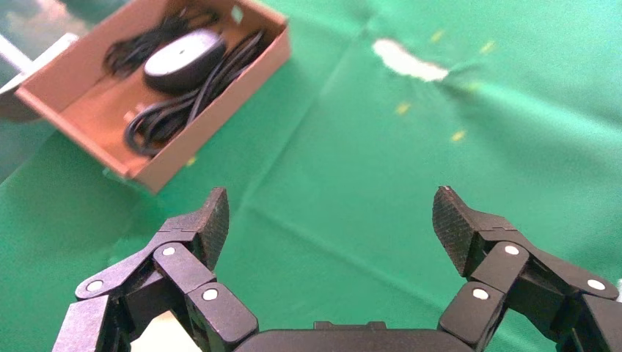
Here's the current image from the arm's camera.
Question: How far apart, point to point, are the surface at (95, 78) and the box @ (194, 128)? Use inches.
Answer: 6.6 inches

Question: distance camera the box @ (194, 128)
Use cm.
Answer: 32.8 centimetres

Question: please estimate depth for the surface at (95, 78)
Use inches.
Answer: 15.1 inches

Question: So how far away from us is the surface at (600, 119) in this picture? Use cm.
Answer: 35.2 centimetres

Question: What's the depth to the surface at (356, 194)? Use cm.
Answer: 32.9 centimetres

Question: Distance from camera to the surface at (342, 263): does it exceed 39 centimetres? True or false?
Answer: false

